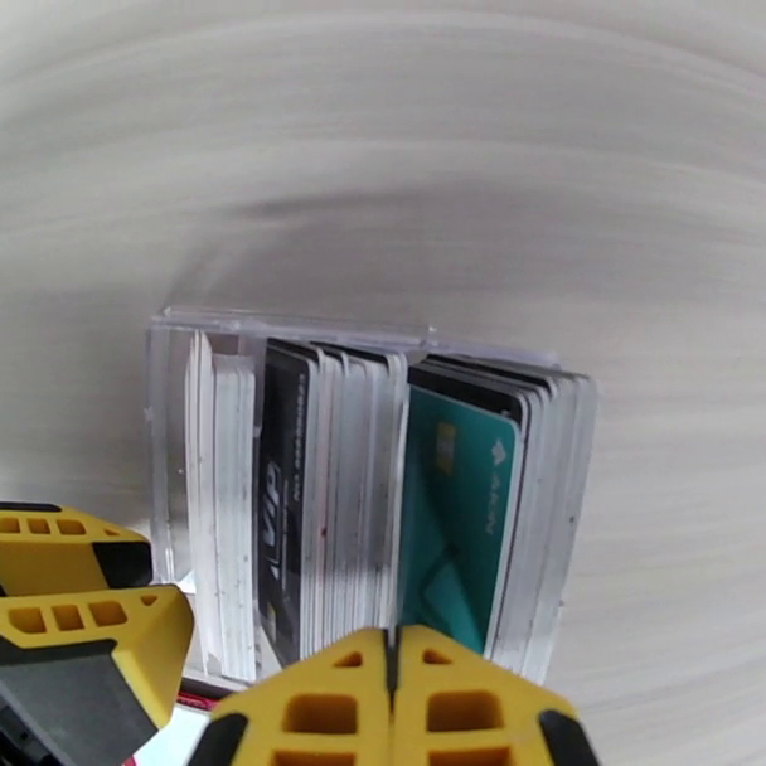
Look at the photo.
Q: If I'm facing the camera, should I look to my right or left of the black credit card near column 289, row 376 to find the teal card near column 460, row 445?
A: left
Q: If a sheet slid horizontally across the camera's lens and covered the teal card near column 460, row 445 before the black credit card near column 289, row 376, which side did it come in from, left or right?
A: right
